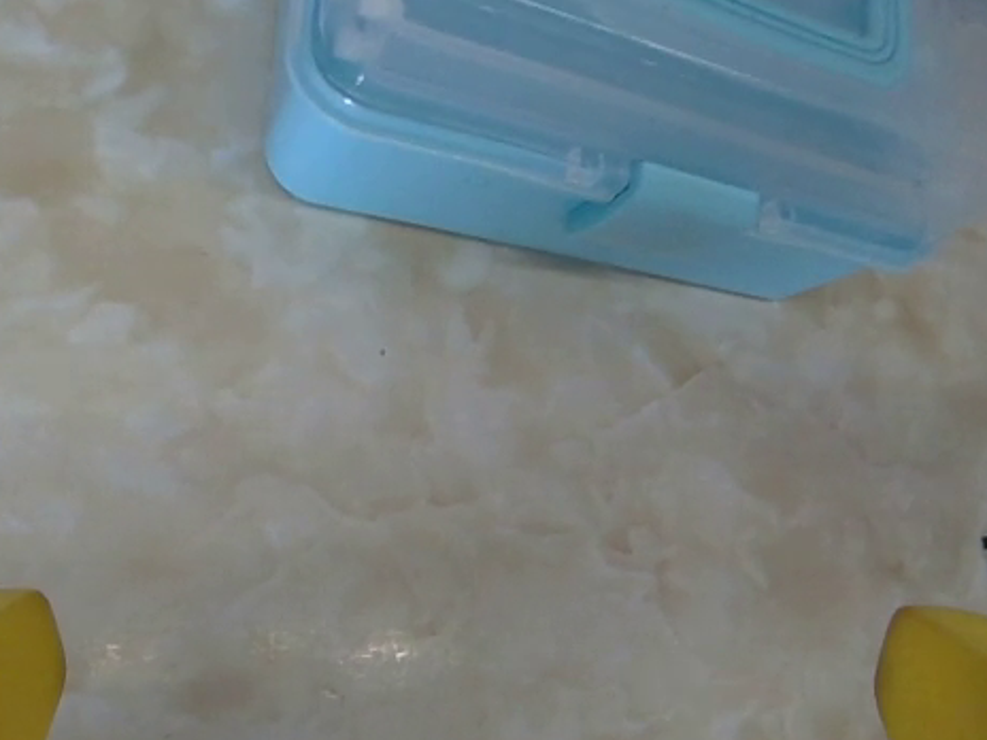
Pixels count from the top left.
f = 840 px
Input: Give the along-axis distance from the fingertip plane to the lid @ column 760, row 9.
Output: 20.0 cm along the approach axis.
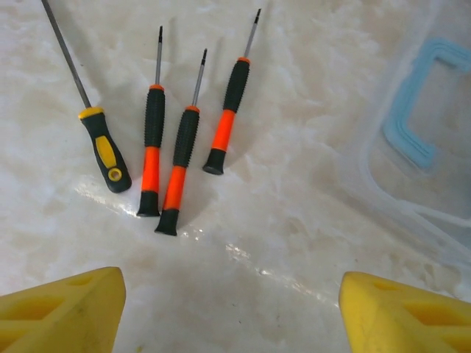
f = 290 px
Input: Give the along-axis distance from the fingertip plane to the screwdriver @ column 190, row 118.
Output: 13.7 cm along the approach axis.
